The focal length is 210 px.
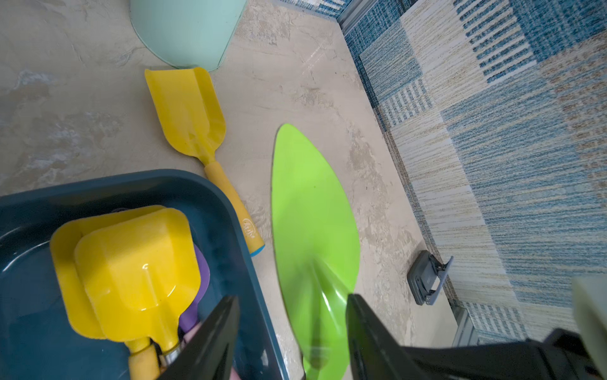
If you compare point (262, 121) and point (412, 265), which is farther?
point (412, 265)

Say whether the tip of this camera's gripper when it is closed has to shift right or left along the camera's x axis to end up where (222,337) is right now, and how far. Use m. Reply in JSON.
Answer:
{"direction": "left", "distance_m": 0.026}

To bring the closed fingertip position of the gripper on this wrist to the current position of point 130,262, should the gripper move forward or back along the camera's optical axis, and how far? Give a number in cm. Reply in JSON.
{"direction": "forward", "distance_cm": 5.4}

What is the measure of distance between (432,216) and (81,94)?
0.650m

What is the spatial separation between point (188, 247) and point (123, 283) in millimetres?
45

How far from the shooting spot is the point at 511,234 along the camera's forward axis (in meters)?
0.426

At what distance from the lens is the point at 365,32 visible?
21.30 inches

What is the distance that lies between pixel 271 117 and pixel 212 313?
272 millimetres

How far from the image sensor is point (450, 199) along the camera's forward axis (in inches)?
19.26

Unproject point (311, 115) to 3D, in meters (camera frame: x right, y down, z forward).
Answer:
(0.032, -0.113, 0.370)

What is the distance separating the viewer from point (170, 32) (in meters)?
0.217

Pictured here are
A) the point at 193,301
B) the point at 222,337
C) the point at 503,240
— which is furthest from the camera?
the point at 503,240

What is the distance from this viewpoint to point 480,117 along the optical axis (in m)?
0.416

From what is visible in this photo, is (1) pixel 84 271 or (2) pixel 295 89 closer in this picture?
(1) pixel 84 271

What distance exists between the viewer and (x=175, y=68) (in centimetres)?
24.9

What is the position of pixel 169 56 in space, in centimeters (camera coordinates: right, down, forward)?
(-13.8, -13.4, 23.7)

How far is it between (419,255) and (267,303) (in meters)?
0.367

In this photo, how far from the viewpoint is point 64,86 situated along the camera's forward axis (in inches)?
7.32

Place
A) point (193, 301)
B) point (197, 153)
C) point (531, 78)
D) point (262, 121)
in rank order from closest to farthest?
point (193, 301)
point (197, 153)
point (262, 121)
point (531, 78)

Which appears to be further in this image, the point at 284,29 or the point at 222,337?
the point at 284,29

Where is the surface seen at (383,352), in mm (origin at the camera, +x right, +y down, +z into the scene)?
(27, 46, 62)

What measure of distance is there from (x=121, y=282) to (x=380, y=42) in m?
0.636

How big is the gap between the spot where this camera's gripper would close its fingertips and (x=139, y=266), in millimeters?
125

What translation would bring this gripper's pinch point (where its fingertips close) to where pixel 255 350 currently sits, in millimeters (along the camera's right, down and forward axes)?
(-33, 86, 91)

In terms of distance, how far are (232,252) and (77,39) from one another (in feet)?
0.789

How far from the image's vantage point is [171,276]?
16.9 cm

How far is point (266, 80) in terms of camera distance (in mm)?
329
